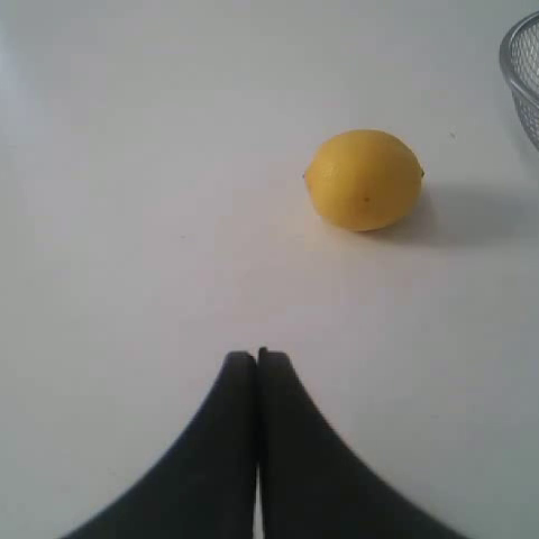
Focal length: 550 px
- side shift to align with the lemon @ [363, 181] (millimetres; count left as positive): -57
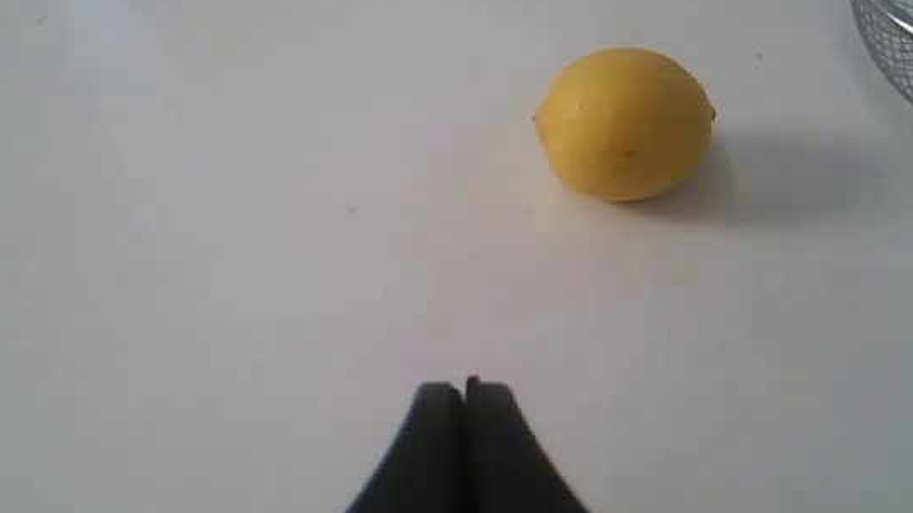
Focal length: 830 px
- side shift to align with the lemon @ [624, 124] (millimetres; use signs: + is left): -57
